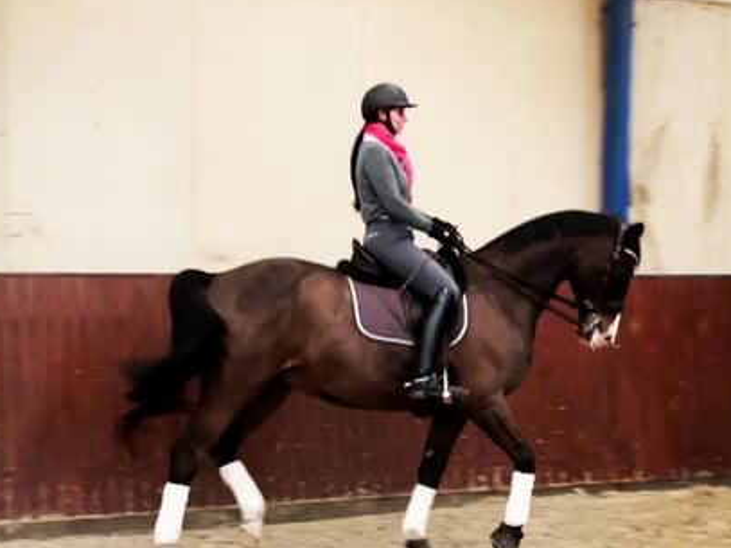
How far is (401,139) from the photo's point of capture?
8.44 m

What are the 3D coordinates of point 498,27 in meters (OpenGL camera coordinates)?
(0.96, 1.80, -8.87)

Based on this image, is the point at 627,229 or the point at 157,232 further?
the point at 157,232

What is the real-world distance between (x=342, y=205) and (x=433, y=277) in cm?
257

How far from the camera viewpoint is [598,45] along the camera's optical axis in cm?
931

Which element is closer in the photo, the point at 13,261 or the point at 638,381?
the point at 13,261

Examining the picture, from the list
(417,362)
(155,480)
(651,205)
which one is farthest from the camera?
(651,205)

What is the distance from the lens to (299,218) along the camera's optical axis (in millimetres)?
8037

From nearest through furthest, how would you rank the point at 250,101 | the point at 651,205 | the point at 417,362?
the point at 417,362 < the point at 250,101 < the point at 651,205

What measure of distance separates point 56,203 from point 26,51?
950mm

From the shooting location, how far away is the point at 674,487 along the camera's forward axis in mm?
8475

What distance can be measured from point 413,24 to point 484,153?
107 centimetres

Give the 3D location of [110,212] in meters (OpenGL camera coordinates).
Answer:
(-1.63, 0.39, -7.40)

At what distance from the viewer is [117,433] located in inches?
249

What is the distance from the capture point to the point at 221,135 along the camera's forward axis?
779cm

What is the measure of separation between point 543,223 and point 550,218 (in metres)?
0.05

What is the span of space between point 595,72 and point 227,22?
121 inches

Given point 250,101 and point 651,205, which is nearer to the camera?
point 250,101

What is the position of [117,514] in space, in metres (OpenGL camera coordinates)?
(-1.43, -1.39, -6.58)

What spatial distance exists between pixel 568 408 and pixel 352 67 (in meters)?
2.80

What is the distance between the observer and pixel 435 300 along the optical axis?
5697 millimetres

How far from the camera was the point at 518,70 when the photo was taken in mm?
8976

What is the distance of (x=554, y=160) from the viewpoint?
909 centimetres
